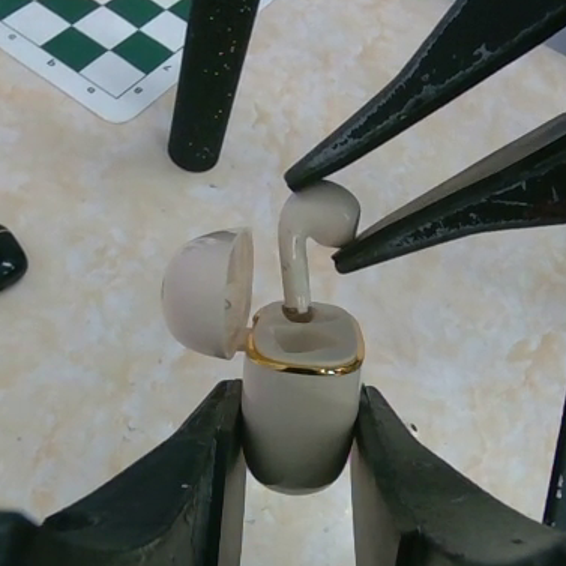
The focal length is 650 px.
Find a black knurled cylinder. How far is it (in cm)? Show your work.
Pixel: (203, 80)
Edges: (184, 54), (242, 66)
Size in pixels = √((242 − 184)² + (66 − 54)²) = 59 px
Actual size ≈ 3.7 cm
Depth = focal length × actual size / size in pixels = 650 × 3.7 / 59 = 40.8 cm
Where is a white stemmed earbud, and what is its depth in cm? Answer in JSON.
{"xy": [323, 207], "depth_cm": 14.3}
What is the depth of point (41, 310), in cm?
40.1
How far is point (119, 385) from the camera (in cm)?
39.3
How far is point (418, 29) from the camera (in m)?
0.64
